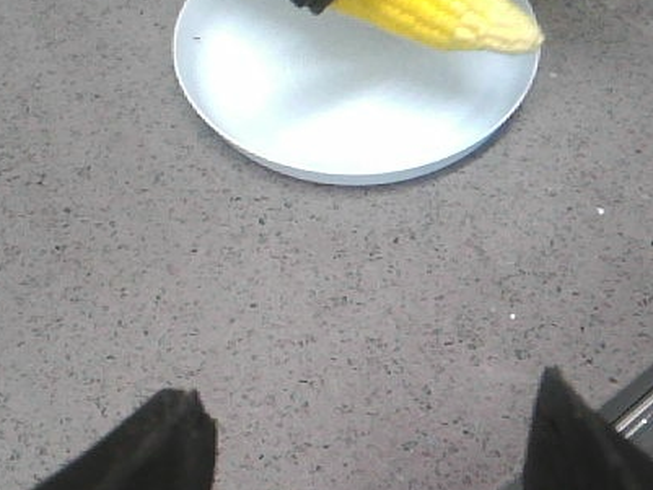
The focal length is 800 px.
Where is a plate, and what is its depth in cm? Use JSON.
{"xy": [328, 98], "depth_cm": 40.0}
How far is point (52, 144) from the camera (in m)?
0.390
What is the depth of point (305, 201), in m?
0.370
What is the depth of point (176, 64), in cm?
38.9
